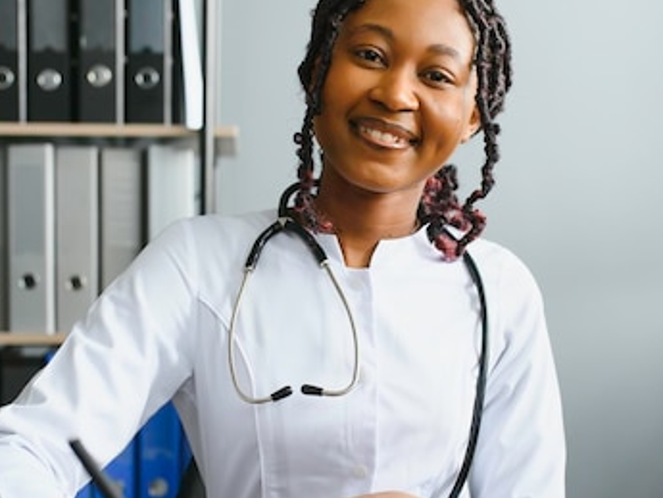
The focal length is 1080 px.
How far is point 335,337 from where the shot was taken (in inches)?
51.4

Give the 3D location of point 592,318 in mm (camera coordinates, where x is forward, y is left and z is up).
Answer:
(2539, -622, -164)

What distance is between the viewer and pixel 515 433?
4.34 feet

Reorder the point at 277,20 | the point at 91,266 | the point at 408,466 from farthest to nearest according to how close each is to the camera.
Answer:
the point at 277,20
the point at 91,266
the point at 408,466

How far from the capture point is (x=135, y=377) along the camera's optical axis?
48.1 inches

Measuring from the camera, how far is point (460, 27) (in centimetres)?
135

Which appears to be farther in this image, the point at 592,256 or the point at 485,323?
the point at 592,256

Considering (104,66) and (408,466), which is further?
(104,66)

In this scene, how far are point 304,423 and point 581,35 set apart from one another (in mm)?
1583

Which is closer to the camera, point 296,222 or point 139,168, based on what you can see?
point 296,222

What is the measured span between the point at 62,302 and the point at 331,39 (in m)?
0.89

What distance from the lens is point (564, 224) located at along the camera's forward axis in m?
2.54

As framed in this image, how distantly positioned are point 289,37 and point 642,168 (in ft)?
2.92

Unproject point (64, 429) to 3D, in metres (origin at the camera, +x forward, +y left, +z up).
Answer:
(1.05, 0.26, -0.18)

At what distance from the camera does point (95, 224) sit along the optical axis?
2.03 m

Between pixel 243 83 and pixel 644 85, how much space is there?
949 millimetres

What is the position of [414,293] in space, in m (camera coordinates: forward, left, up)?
(1.35, -0.10, -0.06)

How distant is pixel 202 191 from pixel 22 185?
33 cm

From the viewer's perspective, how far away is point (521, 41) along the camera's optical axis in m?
2.56

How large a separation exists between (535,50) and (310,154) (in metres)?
1.24

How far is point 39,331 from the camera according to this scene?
2.01 m

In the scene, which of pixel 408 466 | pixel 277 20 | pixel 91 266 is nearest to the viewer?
pixel 408 466

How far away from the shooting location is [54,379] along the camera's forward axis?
1125 millimetres
